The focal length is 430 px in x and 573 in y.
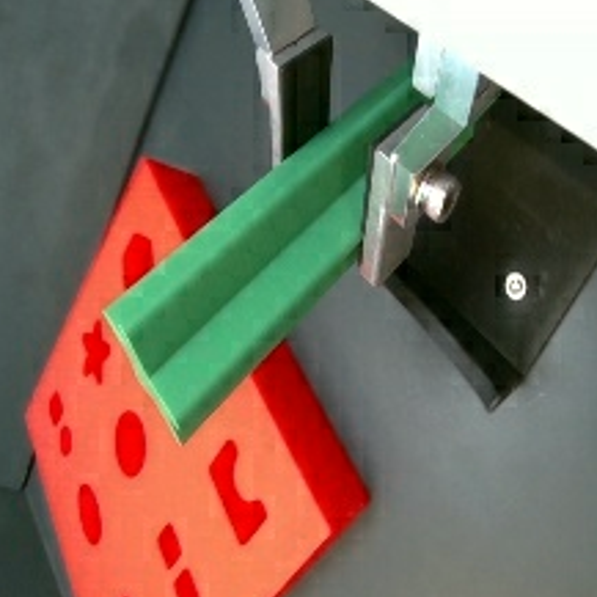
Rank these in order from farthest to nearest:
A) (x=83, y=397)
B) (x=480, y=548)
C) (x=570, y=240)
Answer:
(x=83, y=397) → (x=480, y=548) → (x=570, y=240)

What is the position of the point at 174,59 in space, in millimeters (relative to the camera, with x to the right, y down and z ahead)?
(-105, -153, 369)

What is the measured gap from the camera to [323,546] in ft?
0.758

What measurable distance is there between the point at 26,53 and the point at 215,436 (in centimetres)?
28.6

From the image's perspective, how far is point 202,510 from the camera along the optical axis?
0.877 ft

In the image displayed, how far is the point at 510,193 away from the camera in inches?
8.36

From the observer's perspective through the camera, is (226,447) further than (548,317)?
Yes

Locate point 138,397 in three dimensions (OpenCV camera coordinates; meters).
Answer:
(-0.112, 0.052, 0.305)

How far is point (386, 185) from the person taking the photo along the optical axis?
0.384ft

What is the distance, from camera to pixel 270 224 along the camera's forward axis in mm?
132

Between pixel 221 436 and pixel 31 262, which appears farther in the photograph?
pixel 31 262

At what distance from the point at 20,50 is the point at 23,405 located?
0.266m

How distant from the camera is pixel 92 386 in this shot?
1.109 ft

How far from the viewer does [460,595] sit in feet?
0.744

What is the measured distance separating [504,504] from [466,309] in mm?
77

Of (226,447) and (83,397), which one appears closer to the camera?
(226,447)

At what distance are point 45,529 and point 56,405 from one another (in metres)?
0.160

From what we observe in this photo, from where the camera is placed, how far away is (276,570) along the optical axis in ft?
0.768

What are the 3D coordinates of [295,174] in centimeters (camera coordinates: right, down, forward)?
(-0.1, -3.0, 13.8)

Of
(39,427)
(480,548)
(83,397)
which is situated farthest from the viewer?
(39,427)

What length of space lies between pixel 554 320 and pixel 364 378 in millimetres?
106

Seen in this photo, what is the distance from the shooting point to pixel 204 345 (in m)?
0.120

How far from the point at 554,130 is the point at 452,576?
0.590 ft
